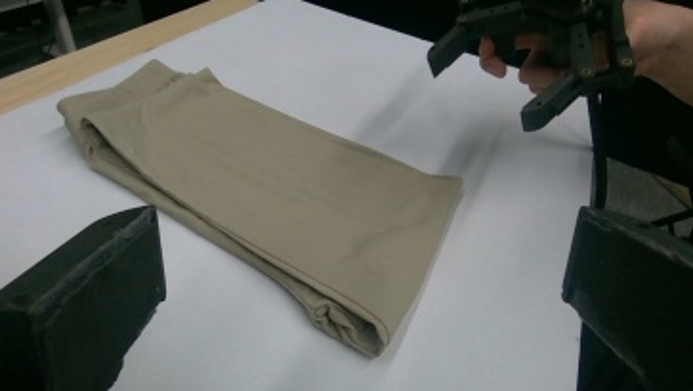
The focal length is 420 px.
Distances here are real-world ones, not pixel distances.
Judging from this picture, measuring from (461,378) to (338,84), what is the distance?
34.4cm

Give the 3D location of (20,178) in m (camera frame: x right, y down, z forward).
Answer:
(-0.259, -0.014, 0.314)

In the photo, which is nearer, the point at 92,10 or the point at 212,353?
the point at 212,353

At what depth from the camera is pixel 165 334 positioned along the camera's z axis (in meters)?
0.24

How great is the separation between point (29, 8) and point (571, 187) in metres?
2.34

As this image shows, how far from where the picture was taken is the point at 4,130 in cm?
34.9

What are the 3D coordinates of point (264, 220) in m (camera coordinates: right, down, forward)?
(-0.063, 0.019, 0.313)

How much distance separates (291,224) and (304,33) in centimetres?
36.2

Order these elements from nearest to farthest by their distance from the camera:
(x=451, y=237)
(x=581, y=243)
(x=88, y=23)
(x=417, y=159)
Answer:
1. (x=581, y=243)
2. (x=451, y=237)
3. (x=417, y=159)
4. (x=88, y=23)

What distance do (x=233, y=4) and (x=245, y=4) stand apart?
0.061 ft

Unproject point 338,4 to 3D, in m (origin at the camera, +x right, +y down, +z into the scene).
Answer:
(-0.022, -0.528, 1.139)

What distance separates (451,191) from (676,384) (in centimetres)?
30.5

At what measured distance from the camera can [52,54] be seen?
1711 millimetres

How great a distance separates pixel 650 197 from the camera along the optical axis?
1.59 meters

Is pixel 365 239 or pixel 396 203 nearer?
pixel 365 239

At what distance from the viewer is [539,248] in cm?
34.6

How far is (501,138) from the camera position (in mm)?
454

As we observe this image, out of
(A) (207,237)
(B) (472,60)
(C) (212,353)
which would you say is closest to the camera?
(C) (212,353)

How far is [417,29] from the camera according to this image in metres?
1.07

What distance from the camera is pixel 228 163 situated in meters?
0.35

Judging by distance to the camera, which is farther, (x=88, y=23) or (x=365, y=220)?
(x=88, y=23)

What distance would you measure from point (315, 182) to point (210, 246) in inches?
4.11

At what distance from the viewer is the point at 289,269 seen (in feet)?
0.93
